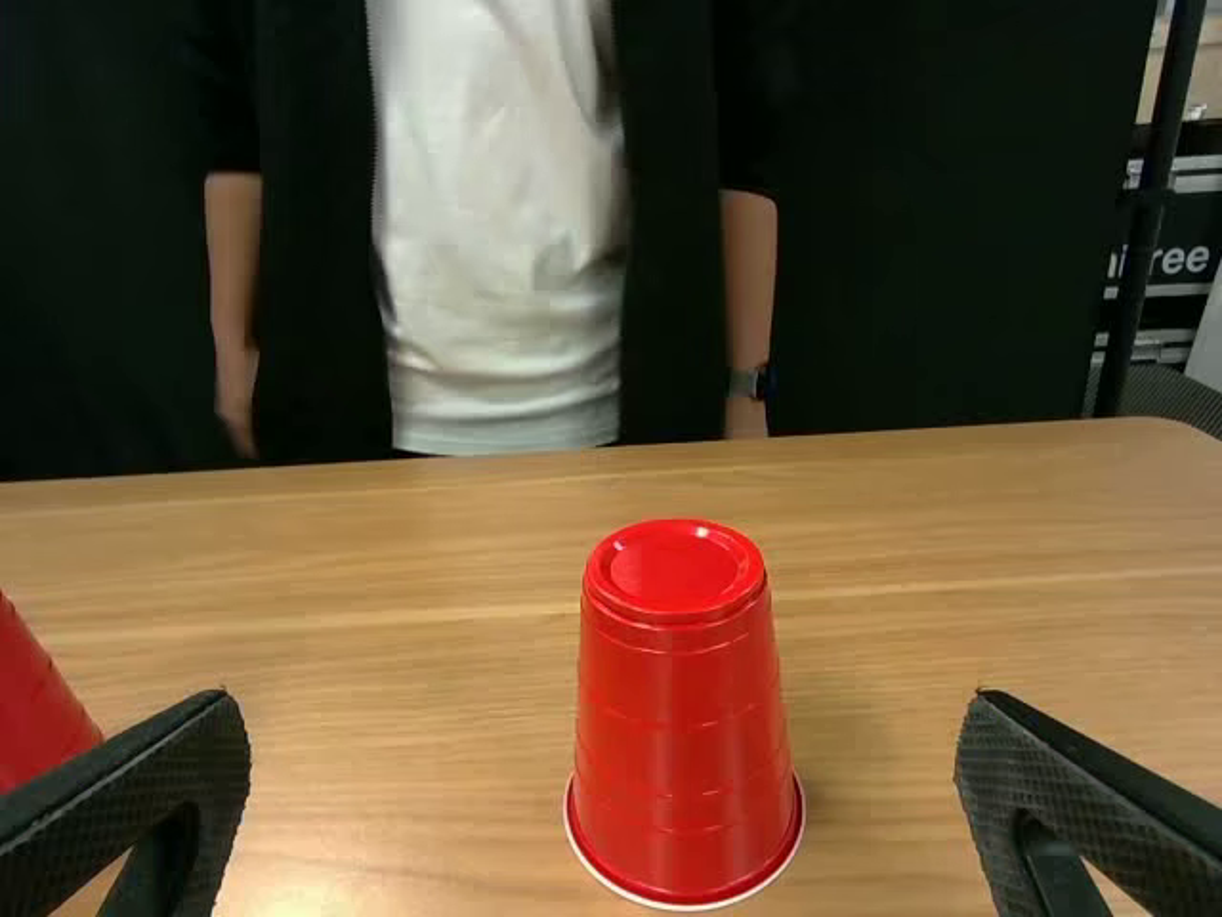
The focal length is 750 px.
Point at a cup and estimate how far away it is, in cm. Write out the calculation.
Pixel: (684, 810)
Edge pixels: (577, 715), (783, 715)
Size in pixels = 783 - 577 = 206 px
Real size: about 7.1 cm
Distance = focal length * real size / size in pixels = 750 * 7.1 / 206 = 25.8 cm
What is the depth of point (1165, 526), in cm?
45.8
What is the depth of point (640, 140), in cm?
60.1
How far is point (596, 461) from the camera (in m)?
0.616
